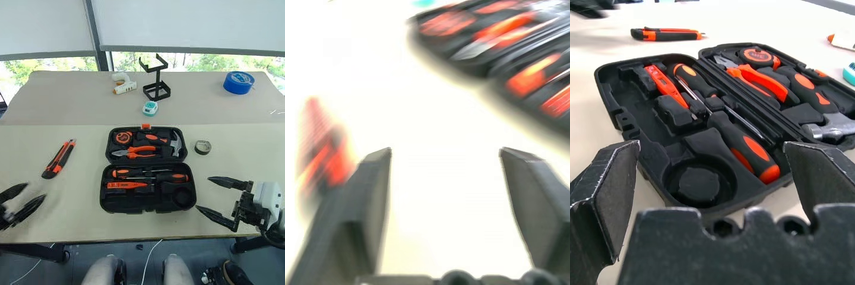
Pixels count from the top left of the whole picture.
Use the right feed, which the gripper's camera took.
Q: depth from camera for the point at (745, 48)
Tell me briefly.
A: The camera is separated from the point at (745, 48) by 38.5 cm.
Q: depth from camera for the point at (752, 79)
Tell me briefly.
A: The camera is separated from the point at (752, 79) by 32.4 cm.
Q: depth from camera for the point at (768, 149)
Tell me briefly.
A: The camera is separated from the point at (768, 149) by 23.0 cm.
